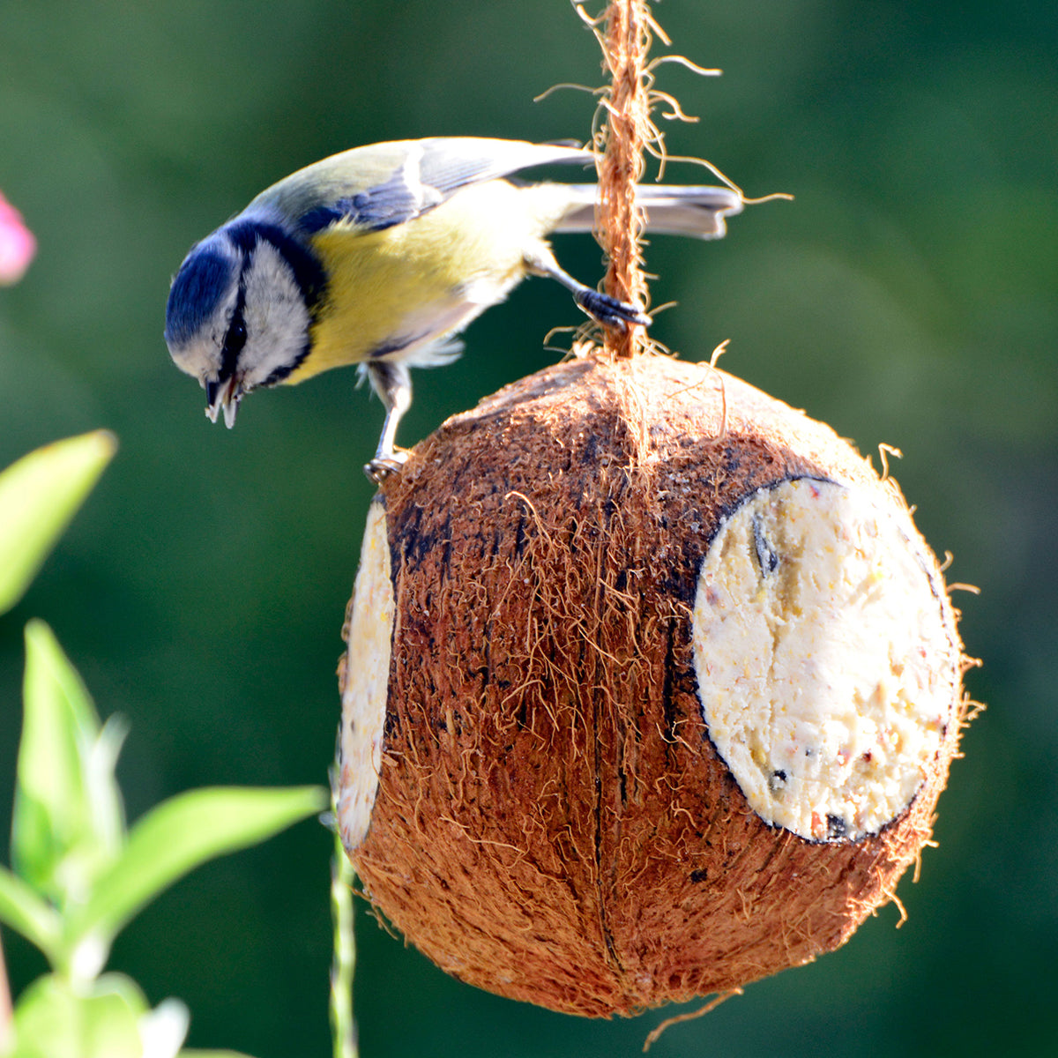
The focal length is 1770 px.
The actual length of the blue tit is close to 12 cm.
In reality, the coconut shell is 11 cm wide.
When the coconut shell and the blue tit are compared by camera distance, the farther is the blue tit.
